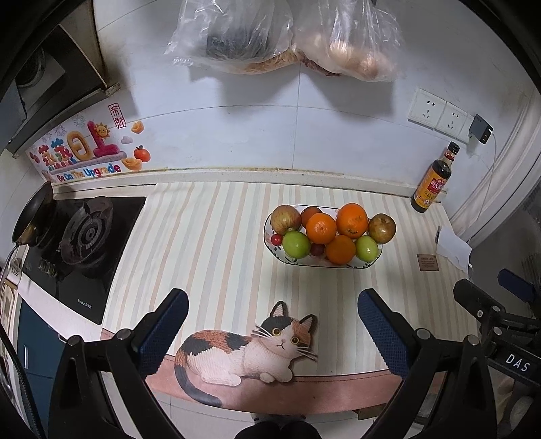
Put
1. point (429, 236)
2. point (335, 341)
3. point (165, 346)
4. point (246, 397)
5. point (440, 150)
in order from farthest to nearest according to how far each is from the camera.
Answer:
point (429, 236)
point (440, 150)
point (335, 341)
point (246, 397)
point (165, 346)

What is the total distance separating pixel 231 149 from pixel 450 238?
66.9 cm

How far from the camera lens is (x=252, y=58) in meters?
0.236

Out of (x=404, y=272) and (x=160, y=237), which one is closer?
(x=404, y=272)

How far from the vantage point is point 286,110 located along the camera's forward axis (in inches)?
15.55

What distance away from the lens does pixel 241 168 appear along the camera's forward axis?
547 mm

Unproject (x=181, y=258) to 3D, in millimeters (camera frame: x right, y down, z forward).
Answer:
(-210, 68, 445)

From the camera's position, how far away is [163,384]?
0.285 metres

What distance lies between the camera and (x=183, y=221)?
502 millimetres

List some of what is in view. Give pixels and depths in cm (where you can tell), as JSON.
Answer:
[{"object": "whole printed cat", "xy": [243, 351], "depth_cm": 33.8}, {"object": "stove burner", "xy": [89, 233]}]

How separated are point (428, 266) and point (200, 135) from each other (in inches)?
26.54

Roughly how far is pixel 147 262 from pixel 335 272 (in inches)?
17.33

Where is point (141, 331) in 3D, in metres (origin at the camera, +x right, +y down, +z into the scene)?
(-0.056, 0.043, 0.068)

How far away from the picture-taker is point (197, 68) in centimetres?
30.6

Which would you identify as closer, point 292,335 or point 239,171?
point 292,335

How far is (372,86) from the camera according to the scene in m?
0.315

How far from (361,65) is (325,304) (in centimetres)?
43.0

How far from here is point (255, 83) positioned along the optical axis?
1.122 feet
